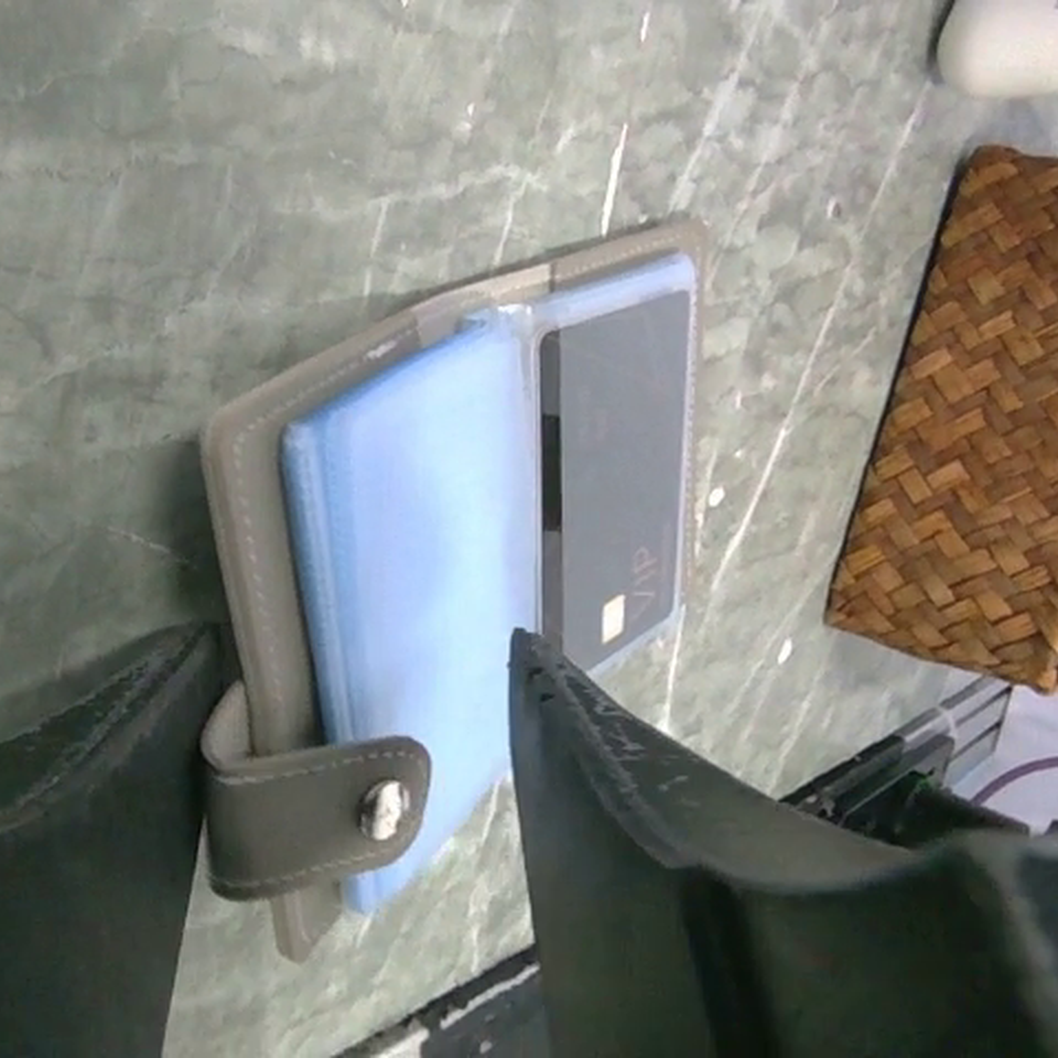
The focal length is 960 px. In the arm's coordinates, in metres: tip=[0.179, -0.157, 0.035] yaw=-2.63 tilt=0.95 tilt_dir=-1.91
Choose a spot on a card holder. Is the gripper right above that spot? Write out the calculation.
Card holder: pixel (311, 803)
Where the gripper would land: (364, 646)
Gap right in the picture ≈ -0.022 m
Gap up in the picture ≈ -0.013 m
Picture right, in the arm's axes = (cos(yaw), sin(yaw)) = (cos(-2.63), sin(-2.63)) = (-0.872, -0.490)
Picture up, in the arm's axes = (-sin(yaw), cos(yaw)) = (0.490, -0.872)
Move = gap right × picture right + gap up × picture up = -0.022 × (-0.872, -0.490) + (-0.013) × (0.490, -0.872) = (0.013, 0.022) m
New position = tip + move = (0.179, -0.157) + (0.013, 0.022) = (0.192, -0.135) m
Length of the move = √(0.013² + 0.022²) = 0.026 m
Lined up (within 0.02 m)? 0.026 ≥ 0.02, so no
